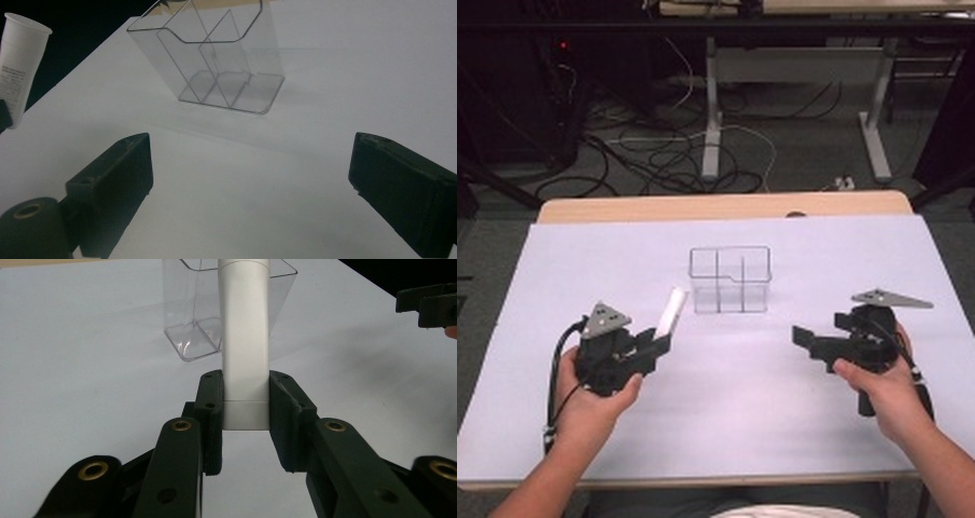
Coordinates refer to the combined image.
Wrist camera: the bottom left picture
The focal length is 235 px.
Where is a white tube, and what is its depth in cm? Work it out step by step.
Location: (245, 351)
Edge pixels: (222, 344), (267, 344)
Span in pixels = 267 - 222 = 45 px
True span ~ 1.8 cm
Distance = focal length * true span / span in pixels = 235 * 1.8 / 45 = 9.4 cm
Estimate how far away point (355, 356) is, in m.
0.321
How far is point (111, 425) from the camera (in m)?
0.195
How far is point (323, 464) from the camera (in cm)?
6.1
